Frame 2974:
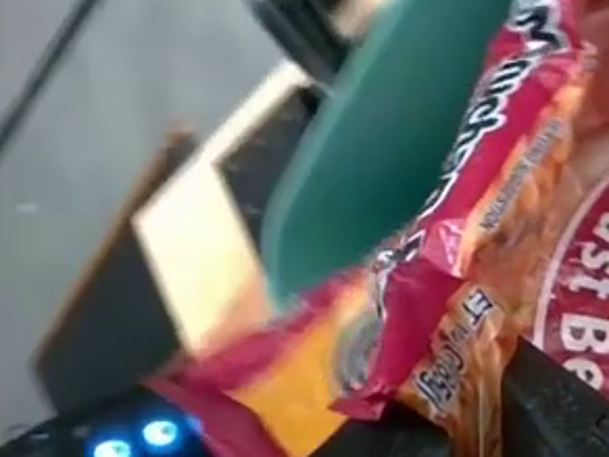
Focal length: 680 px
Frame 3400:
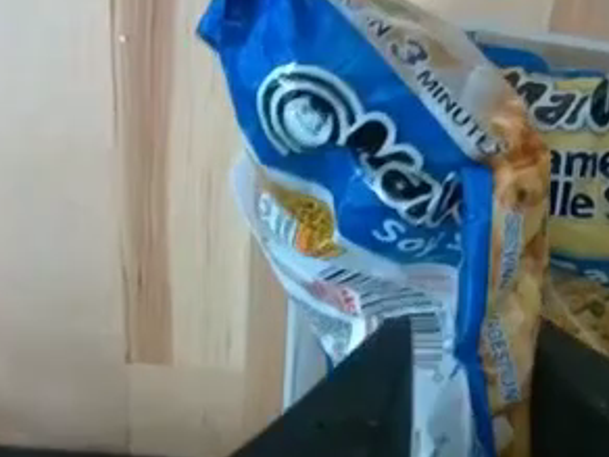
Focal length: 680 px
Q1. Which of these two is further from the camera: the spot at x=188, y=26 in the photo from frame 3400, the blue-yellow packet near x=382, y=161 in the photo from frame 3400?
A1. It's the spot at x=188, y=26 in the photo from frame 3400.

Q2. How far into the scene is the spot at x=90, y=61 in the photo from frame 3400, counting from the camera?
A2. Roughly 8.5 in from the viewpoint.

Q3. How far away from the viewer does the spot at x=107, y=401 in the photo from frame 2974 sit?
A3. It's about 61.4 in away.

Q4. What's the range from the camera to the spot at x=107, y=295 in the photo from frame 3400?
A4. Roughly 9.8 in from the viewpoint.

